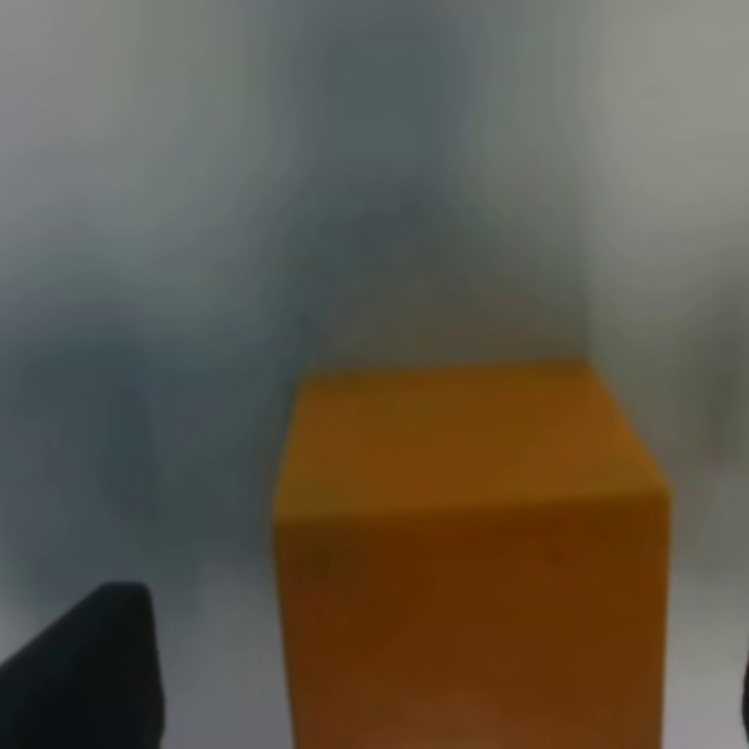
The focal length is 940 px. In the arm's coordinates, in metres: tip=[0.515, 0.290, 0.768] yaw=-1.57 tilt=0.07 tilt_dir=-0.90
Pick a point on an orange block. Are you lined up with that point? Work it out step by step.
Orange block: pixel (473, 515)
Going straight down, the gripper lands at: (467, 611)
Gap right in the image: about -0.002 m
Gap up in the image: about 0.025 m
Image right, in the arm's axes = (cos(yaw), sin(yaw)) = (cos(-1.57), sin(-1.57)) = (0.001, -1.000)
Image up, in the arm's axes = (-sin(yaw), cos(yaw)) = (1.000, 0.001)
Move = gap right * image right + gap up * image up = -0.002 * (0.001, -1.000) + 0.025 * (1.000, 0.001) = (0.025, 0.002) m
New position = tip + move = (0.515, 0.290) + (0.025, 0.002) = (0.540, 0.292) m
Length of the move = sqrt(0.025^2 + 0.002^2) = 0.025 m
Lined up (within 0.02 m)? 0.025 >= 0.02, so no
